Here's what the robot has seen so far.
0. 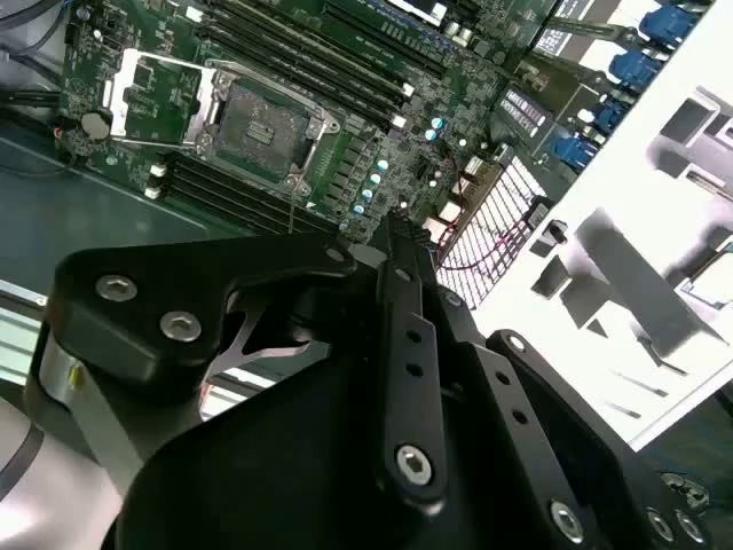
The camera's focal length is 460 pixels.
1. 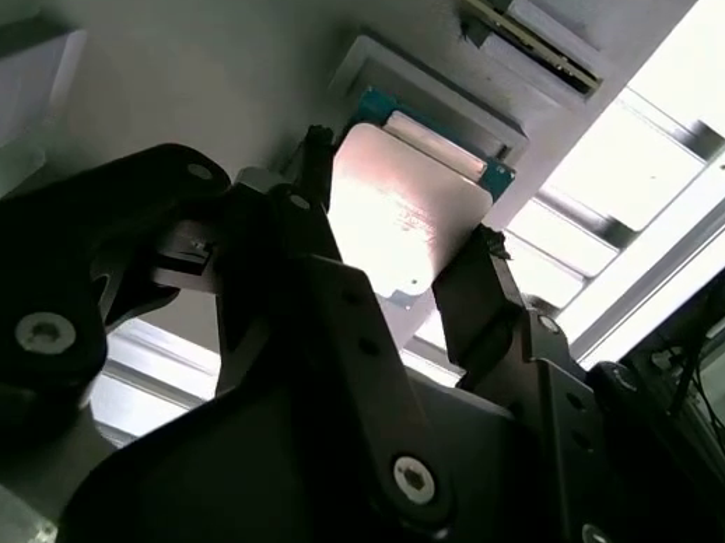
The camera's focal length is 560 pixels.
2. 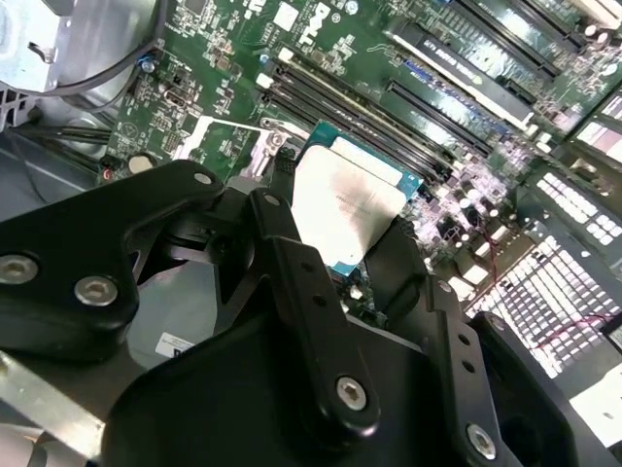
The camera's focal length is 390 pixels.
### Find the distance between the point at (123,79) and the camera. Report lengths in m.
0.277 m

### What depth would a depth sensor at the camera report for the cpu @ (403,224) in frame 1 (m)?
0.145 m

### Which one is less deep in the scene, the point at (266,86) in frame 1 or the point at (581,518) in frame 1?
the point at (581,518) in frame 1

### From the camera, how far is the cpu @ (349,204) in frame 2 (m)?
0.145 m

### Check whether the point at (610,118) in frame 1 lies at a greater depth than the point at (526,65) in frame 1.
yes

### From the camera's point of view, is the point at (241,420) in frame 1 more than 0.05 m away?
yes

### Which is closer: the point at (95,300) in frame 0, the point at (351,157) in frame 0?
the point at (95,300) in frame 0

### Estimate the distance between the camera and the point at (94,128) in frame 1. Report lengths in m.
0.170 m

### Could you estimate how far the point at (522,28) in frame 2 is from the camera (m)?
0.239 m

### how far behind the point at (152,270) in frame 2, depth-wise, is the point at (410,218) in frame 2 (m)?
0.216 m

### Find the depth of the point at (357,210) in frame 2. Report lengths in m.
0.146 m

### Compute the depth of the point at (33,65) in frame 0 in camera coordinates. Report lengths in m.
0.334 m

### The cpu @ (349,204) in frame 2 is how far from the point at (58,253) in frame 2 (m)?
0.100 m

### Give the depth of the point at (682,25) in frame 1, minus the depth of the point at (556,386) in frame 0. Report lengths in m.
0.052 m

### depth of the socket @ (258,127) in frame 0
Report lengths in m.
0.335 m

